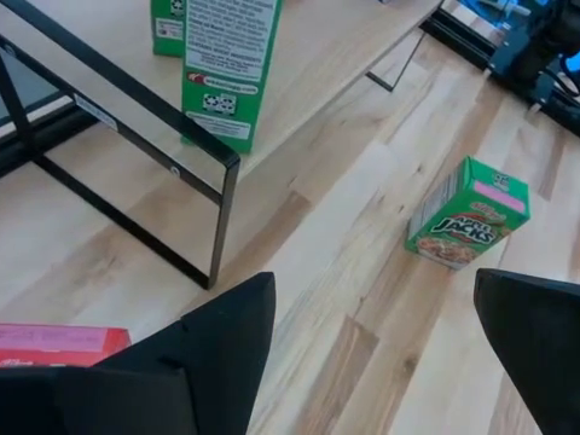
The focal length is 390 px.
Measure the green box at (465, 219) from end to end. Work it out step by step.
True span ~ 12.1 cm
Edge pixels: (430, 256), (508, 175)
Apparent span = sqrt((508 - 430)**2 + (256 - 175)**2) = 112 px
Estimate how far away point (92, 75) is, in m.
0.236
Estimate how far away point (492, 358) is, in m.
0.409
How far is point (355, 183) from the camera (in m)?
0.469
